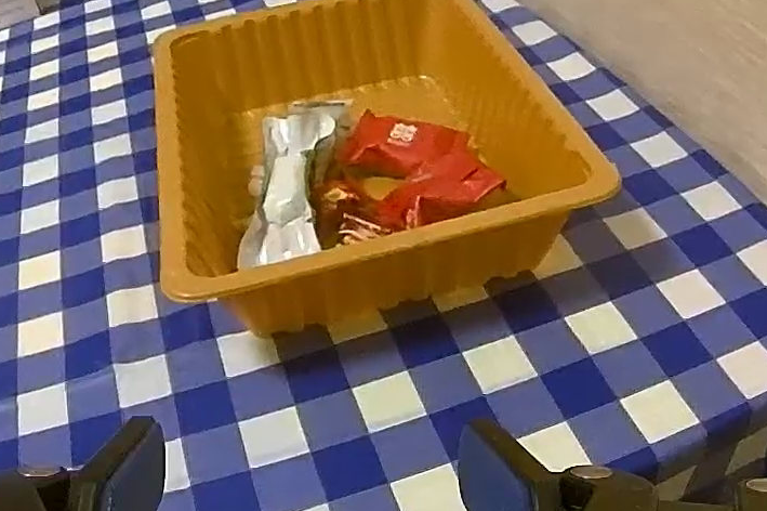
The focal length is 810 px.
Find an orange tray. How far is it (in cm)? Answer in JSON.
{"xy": [412, 47], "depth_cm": 55.8}
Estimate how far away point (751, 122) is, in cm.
41.2
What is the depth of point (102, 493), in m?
0.096
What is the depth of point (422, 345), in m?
0.383
